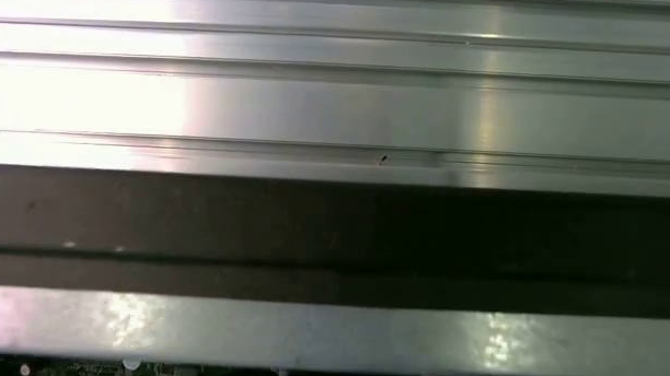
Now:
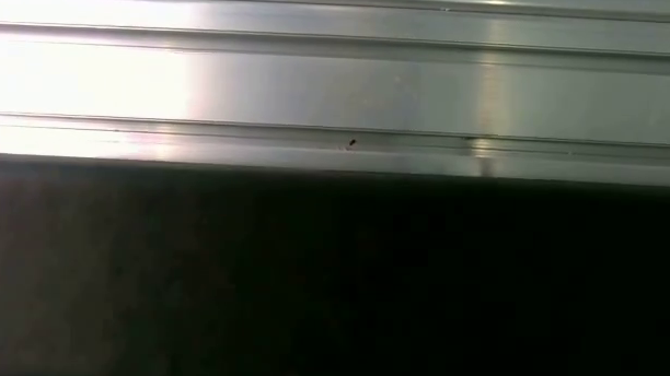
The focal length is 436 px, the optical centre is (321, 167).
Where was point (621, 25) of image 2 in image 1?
[616, 58]
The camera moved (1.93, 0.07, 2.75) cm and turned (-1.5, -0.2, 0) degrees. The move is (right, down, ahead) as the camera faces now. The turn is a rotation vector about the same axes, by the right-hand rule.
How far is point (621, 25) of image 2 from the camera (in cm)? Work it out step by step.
Same point in image 1: (616, 58)
Lens distortion: small
Without the rotation = (616, 58) rotated by (1.5, 0.2, 0) degrees = (620, 46)
Parallax in y = 46 − 25 = 21 px
Pixels from centre = 46 − 167 = -121 px
Depth = (focal length × move down − pixels from centre × move ahead) ÷ parallax = (436 × 0.07 − (-121) × 2.75) ÷ 21 = (30.52 − (-332.75)) ÷ 21 = 363.27 ÷ 21 = 17.3 cm
